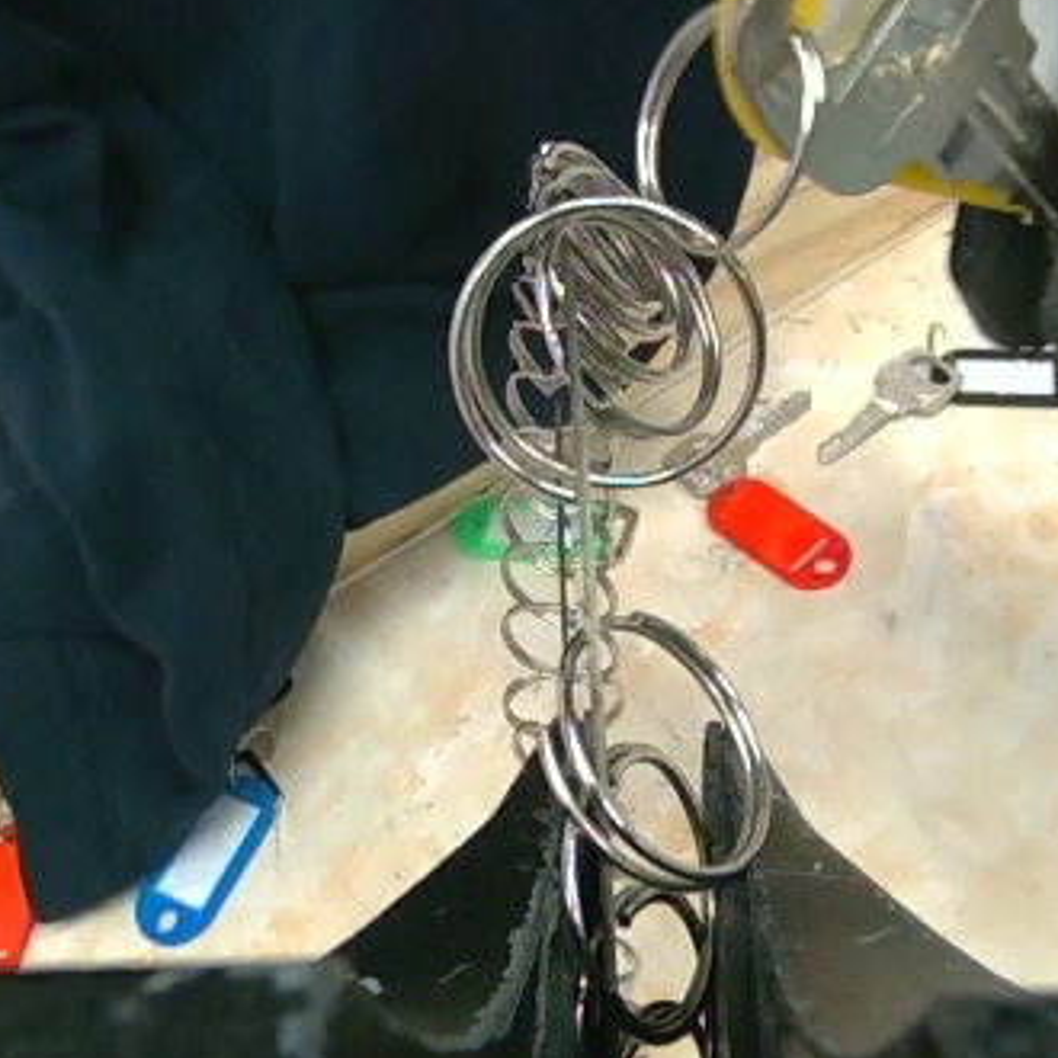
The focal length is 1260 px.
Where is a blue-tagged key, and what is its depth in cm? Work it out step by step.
Pixel: (190, 892)
Endpoints: (152, 936), (272, 782)
Span in the image = √((272 - 152)² + (936 - 782)²) = 195 px
True span ≈ 4.9 cm
Depth = focal length × true span / span in the image = 1260 × 4.9 / 195 = 31.7 cm
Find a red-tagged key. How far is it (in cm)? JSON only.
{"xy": [767, 524], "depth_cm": 36.6}
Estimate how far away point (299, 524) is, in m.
0.32
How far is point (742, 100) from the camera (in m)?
0.08
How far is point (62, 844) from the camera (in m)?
0.32
